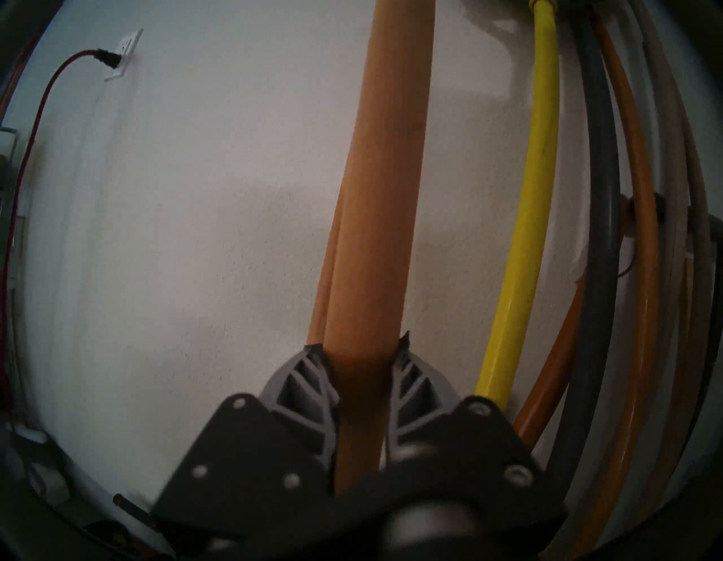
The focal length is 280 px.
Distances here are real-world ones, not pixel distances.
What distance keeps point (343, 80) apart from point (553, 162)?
10.97 inches

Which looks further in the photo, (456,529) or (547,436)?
(547,436)

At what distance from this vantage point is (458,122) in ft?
1.044

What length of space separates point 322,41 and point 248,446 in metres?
0.459

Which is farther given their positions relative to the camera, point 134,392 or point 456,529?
point 134,392

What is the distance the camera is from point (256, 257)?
368 millimetres

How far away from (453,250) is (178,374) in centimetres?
44.5

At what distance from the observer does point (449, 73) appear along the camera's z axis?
12.44 inches

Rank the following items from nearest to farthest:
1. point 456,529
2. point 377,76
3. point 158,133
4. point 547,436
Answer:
point 456,529, point 377,76, point 547,436, point 158,133

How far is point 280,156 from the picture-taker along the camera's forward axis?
356 millimetres

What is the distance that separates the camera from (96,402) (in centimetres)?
44.7

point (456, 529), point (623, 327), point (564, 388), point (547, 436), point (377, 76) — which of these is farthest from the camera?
point (547, 436)

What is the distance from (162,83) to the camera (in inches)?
15.15

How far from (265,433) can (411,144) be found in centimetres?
10.2

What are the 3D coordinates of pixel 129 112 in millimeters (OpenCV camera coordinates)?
(-404, -285, 399)

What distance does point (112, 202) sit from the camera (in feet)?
1.346

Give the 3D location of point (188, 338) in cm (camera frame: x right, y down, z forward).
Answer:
(-25.6, 9.6, 39.3)

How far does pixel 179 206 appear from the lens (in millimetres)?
385

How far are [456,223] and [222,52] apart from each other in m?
0.433

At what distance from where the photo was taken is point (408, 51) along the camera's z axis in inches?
3.69

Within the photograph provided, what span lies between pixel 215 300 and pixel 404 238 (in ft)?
1.184

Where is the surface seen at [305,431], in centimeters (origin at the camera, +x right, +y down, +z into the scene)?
(-1.4, 4.3, 7.1)

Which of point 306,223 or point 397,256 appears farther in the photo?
point 306,223
